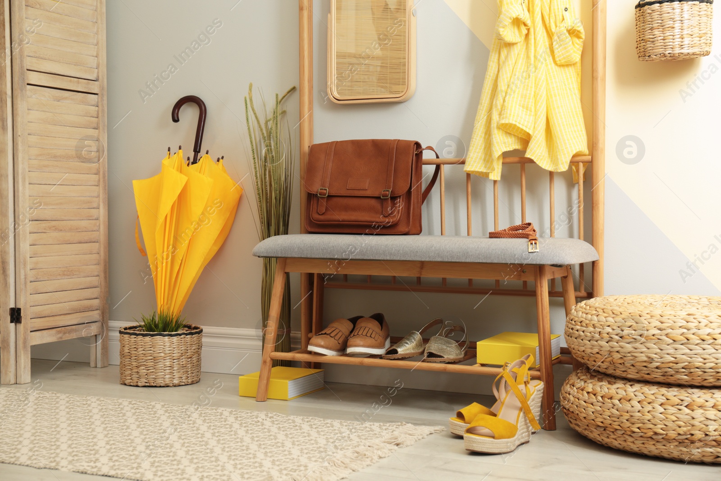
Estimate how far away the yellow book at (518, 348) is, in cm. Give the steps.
Edge pixels: (476, 347), (560, 351)
Physical size ≈ 22.9 cm
Apparent size = sqrt((560 - 476)^2 + (351 - 347)^2) = 84 px
Focal length ≈ 650 px
Depth = focal length * physical size / apparent size = 650 * 22.9 / 84 = 177.2 cm
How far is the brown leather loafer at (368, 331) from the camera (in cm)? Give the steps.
Edge pixels: (347, 342), (390, 342)
Physical size ≈ 12.6 cm
Apparent size = 390 - 347 = 43 px
Depth = focal length * physical size / apparent size = 650 * 12.6 / 43 = 190.5 cm
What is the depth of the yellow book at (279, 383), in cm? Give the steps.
Edge pixels: (238, 383), (324, 383)
Physical size ≈ 27.0 cm
Apparent size = 324 - 238 = 86 px
Depth = focal length * physical size / apparent size = 650 * 27.0 / 86 = 204.1 cm
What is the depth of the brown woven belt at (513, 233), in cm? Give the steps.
Edge pixels: (489, 237), (536, 231)
Physical size ≈ 12.7 cm
Apparent size = sqrt((536 - 489)^2 + (237 - 231)^2) = 47 px
Depth = focal length * physical size / apparent size = 650 * 12.7 / 47 = 175.6 cm
